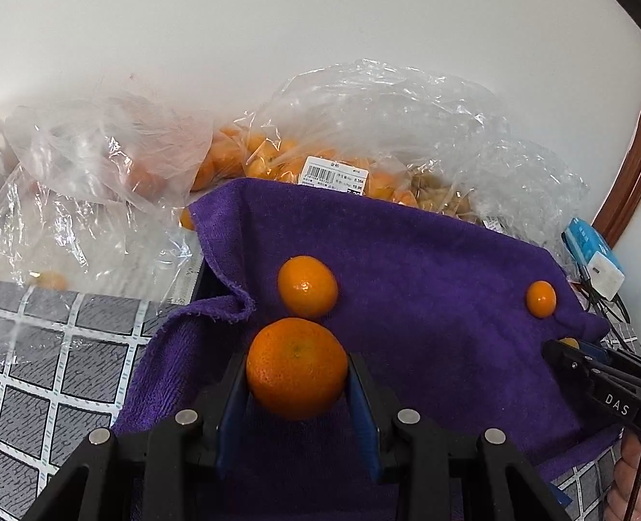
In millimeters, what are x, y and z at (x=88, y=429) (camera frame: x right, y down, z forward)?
(-106, 76, 88)

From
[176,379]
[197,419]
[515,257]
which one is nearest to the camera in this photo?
[197,419]

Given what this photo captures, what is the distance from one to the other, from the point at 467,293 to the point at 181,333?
207 millimetres

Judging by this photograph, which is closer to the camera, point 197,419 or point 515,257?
point 197,419

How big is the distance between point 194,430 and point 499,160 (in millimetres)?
379

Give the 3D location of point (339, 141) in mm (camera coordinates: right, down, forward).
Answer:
(20, -115, 273)

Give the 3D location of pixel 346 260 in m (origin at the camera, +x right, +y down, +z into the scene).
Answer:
(0.018, 0.000, 0.208)

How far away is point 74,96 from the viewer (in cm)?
23.9

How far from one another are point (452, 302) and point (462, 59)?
0.970ft

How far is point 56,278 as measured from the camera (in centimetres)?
12.8

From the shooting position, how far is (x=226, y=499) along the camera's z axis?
0.084 meters

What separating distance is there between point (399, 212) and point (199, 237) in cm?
14.7

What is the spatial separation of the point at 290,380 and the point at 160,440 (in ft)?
0.155

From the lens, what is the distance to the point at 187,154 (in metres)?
0.200

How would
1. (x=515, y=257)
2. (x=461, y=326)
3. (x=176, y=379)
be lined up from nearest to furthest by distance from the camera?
(x=176, y=379), (x=461, y=326), (x=515, y=257)

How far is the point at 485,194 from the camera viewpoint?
0.920ft

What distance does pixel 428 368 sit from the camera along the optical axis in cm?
15.7

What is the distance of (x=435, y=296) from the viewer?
20.4cm

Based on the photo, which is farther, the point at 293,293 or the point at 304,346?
the point at 293,293

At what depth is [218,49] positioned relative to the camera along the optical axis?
0.251m

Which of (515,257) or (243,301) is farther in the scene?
(515,257)

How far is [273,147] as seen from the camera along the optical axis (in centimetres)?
25.7
